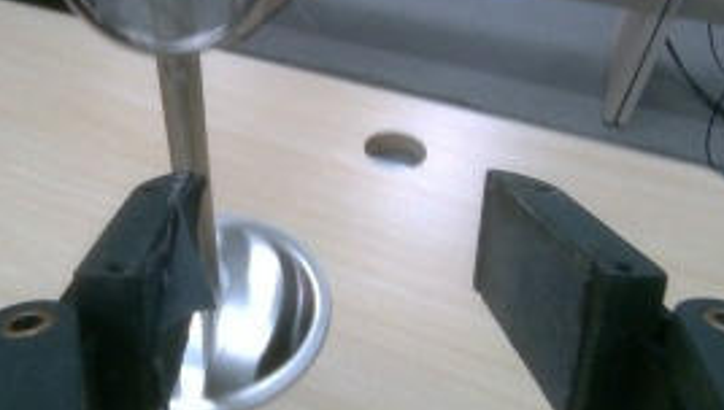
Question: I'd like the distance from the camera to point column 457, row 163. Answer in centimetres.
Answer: The camera is 47.1 cm from point column 457, row 163.

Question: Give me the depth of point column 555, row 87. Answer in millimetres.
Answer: Close to 1945 mm.

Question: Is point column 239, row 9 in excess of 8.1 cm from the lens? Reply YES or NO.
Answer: YES

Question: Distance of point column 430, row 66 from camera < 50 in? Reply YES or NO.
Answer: NO

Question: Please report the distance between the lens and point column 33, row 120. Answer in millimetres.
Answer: Maybe 460 mm.

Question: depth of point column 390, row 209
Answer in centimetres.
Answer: The camera is 42.6 cm from point column 390, row 209.

